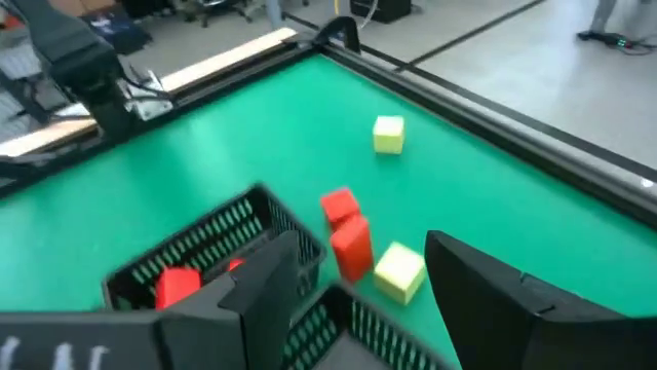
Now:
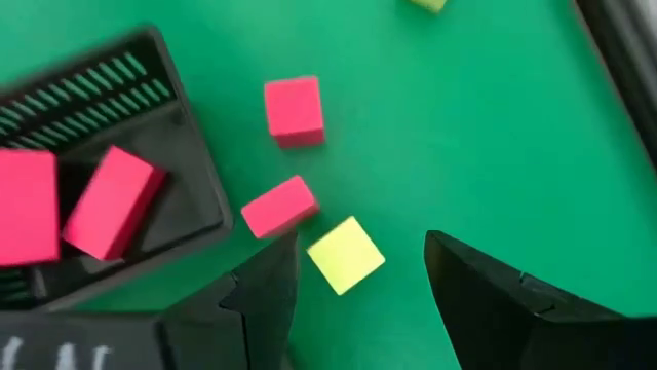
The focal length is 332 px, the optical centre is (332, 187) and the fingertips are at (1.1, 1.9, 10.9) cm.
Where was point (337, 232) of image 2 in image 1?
[389, 252]
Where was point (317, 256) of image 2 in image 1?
[381, 270]
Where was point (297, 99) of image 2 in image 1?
[340, 199]
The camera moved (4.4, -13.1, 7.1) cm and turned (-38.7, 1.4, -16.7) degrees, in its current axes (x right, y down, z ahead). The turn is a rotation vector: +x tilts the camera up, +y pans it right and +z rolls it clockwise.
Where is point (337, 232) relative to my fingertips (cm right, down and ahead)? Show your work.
Same point in image 1: (389, 252)
Lens distortion: small
Without the rotation = (389, 252) rotated by (38.7, -1.4, 16.7) degrees = (398, 32)
Disparity in y = 32 - 232 = -200 px
Pixels from centre = 32 - 187 = -155 px
Depth = (focal length * move down - pixels from centre * move ahead) / disparity = (332 * (-13.1) - (-155) * 7.1) / (-200) = (-4349.2 - (-1100.5)) / (-200) = -3248.7 / (-200) = 16.2 cm
Right of the camera = (x - centre x) * depth / focal length = (337 - 332) * 16.2 / 332 = 0.2 cm
Down from the camera = (y - centre y) * depth / focal length = (232 - 187) * 16.2 / 332 = 2.2 cm
From the fingertips = (right, down, depth) - fingertips = (0.2, 2.2, 16.2) - (1.1, 1.9, 10.9) = (-0.9, 0.3, 5.3) cm
Would the fingertips close on that exact spot? no
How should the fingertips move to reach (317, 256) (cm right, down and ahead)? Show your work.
Same point in image 1: (381, 270)
Lens distortion: small
Without the rotation = (381, 270) rotated by (38.7, -1.4, 16.7) degrees = (383, 49)
Disparity in y = 49 - 256 = -207 px
Pixels from centre = 49 - 187 = -138 px
Depth = (focal length * move down - pixels from centre * move ahead) / disparity = (332 * (-13.1) - (-138) * 7.1) / (-207) = (-4349.2 - (-979.8)) / (-207) = -3369.4 / (-207) = 16.3 cm
Right of the camera = (x - centre x) * depth / focal length = (317 - 332) * 16.3 / 332 = -0.7 cm
Down from the camera = (y - centre y) * depth / focal length = (256 - 187) * 16.3 / 332 = 3.4 cm
From the fingertips = (right, down, depth) - fingertips = (-0.7, 3.4, 16.3) - (1.1, 1.9, 10.9) = (-1.8, 1.5, 5.4) cm
Would the fingertips close on that exact spot? no
